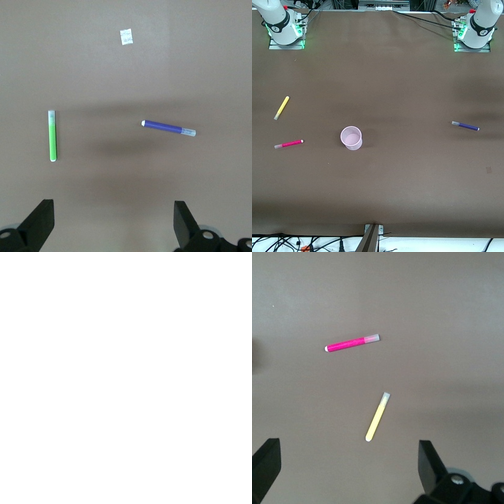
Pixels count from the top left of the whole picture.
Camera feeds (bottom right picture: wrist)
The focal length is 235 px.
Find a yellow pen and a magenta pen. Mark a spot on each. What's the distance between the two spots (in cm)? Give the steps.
Yellow pen: pixel (378, 417), depth ≈ 59.0 cm
Magenta pen: pixel (352, 343), depth ≈ 56.7 cm
Gap across the image ≈ 19.6 cm
Depth gap = 59.0 − 56.7 = 2.3 cm
Total distance = √(gap across the image² + depth gap²) = √(19.6² + 2.3²) = 19.7 cm
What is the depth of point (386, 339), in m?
0.57
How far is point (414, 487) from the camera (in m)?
0.61
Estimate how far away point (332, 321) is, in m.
0.57
